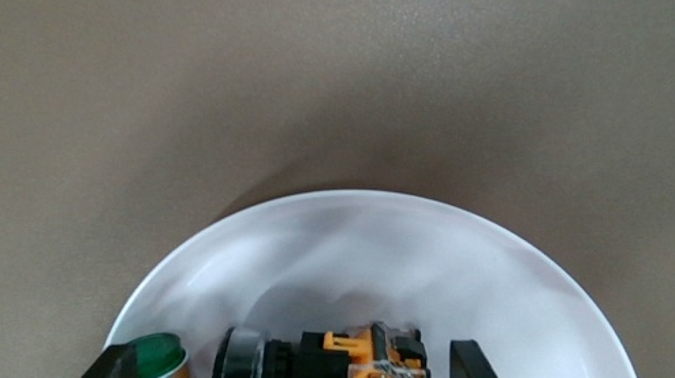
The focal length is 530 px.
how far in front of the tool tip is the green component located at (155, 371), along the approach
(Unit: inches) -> 0.2 in ahead.
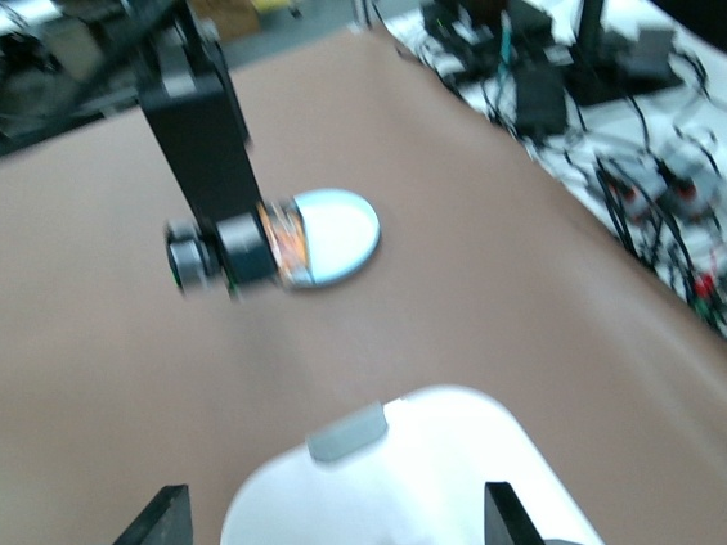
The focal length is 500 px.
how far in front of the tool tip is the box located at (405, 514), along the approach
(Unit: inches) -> 6.7 in ahead.
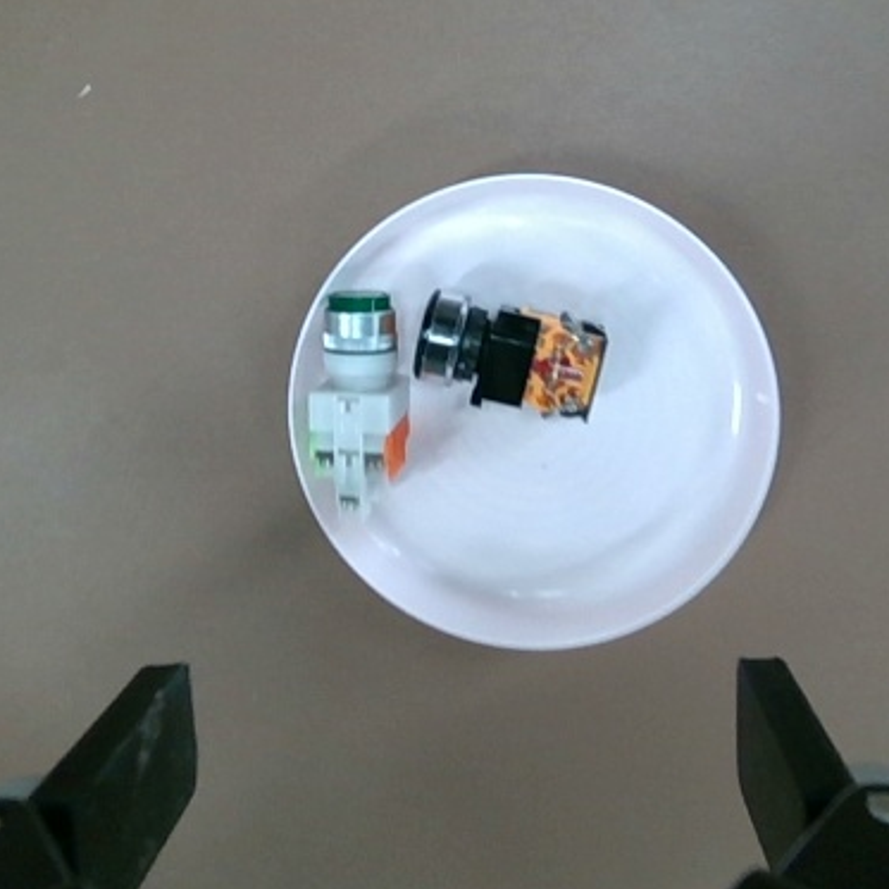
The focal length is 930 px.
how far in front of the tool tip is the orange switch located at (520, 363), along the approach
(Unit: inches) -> 6.8 in ahead.
